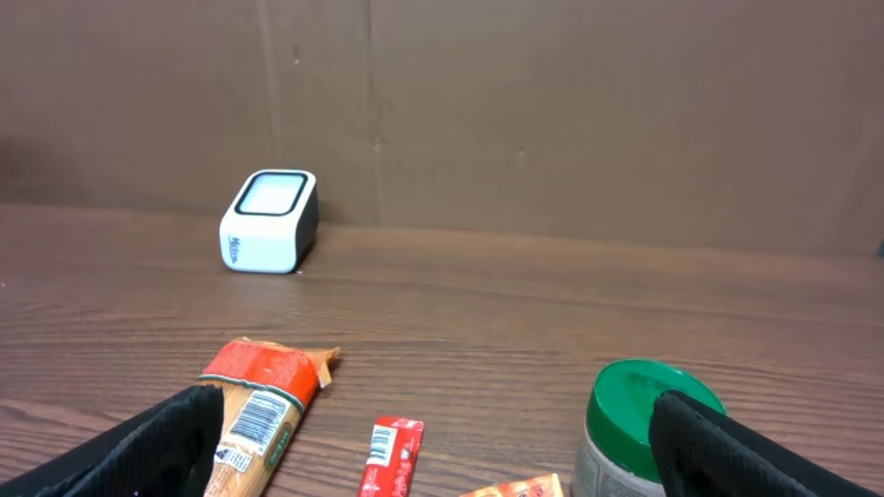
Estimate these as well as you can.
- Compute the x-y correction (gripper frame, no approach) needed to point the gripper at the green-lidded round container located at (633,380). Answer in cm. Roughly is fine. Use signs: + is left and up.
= (-11, -10)
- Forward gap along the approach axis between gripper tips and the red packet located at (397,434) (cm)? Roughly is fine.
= 15
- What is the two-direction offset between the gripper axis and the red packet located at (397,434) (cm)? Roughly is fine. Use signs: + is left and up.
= (3, -17)
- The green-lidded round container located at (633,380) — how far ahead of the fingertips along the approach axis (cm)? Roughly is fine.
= 12
